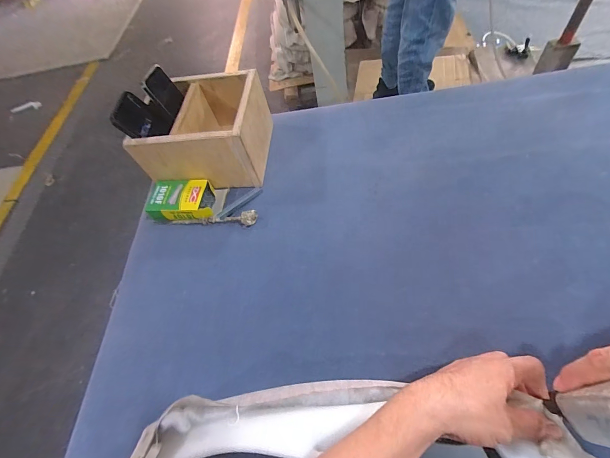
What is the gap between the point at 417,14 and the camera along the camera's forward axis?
35.41 inches

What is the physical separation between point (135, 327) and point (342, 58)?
3.381 feet

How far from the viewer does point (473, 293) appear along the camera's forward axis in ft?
1.451

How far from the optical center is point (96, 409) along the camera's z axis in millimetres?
436

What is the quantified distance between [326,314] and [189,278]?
23.5 centimetres

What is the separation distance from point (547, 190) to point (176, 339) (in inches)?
24.90

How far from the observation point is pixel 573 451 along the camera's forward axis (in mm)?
293

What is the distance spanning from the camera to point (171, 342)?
1.512 feet

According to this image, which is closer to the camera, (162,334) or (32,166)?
(162,334)

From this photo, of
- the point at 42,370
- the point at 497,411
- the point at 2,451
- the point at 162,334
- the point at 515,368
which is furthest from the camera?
the point at 42,370

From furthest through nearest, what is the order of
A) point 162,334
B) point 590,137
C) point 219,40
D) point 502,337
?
point 219,40, point 590,137, point 162,334, point 502,337

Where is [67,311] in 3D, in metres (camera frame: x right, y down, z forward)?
(-1.205, 0.420, 1.581)

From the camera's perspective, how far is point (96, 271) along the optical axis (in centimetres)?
173.4

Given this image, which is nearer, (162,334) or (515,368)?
(515,368)

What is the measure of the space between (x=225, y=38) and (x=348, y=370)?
2450mm

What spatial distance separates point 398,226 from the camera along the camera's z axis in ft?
1.685

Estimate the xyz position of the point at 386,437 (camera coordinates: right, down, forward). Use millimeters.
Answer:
(70, 180, 269)

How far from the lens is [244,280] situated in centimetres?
50.4

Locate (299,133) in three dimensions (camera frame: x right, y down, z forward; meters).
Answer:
(-0.012, -0.207, 0.675)

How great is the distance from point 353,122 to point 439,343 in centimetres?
46.5

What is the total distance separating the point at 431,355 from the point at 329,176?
0.342 m

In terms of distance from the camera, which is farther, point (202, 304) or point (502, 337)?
point (202, 304)

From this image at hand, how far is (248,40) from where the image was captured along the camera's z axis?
2.143 m
